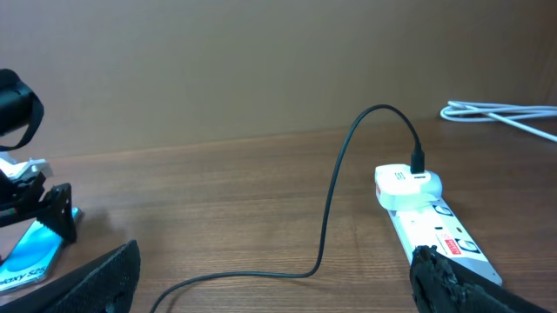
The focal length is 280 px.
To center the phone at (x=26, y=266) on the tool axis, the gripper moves 31.7 cm left and 20.4 cm down.
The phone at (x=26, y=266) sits 42.1 cm from the gripper's fingertips.
